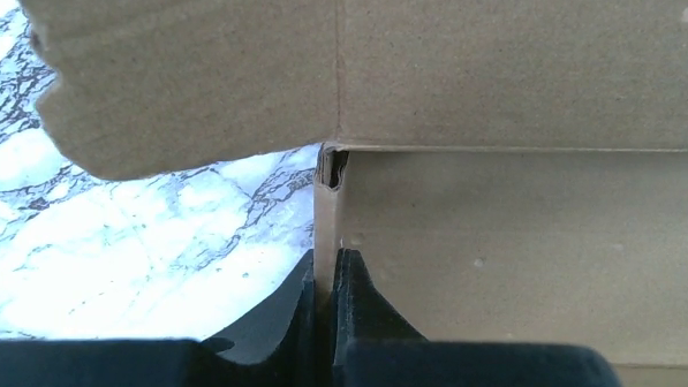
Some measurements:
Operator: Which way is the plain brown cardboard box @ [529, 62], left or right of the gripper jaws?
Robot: right
